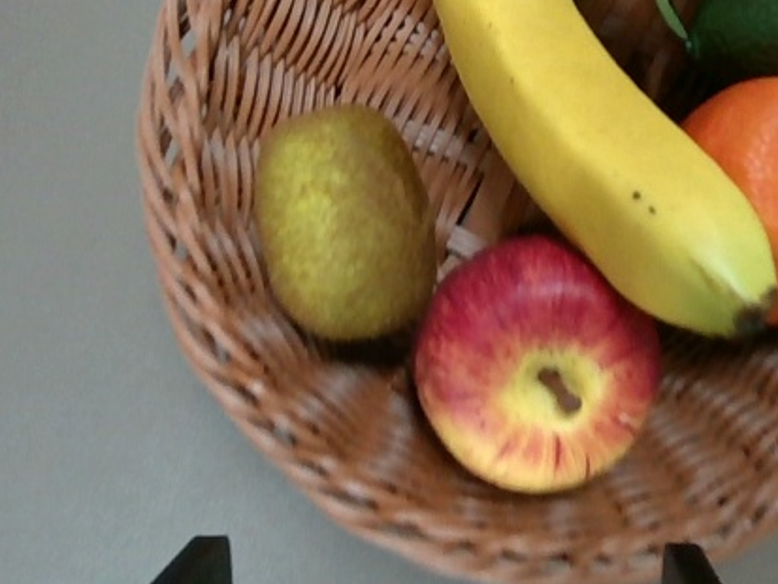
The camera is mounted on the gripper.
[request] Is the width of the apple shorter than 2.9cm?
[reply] No.
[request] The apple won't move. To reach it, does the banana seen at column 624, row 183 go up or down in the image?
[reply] Down.
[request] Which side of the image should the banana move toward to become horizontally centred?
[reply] Left.
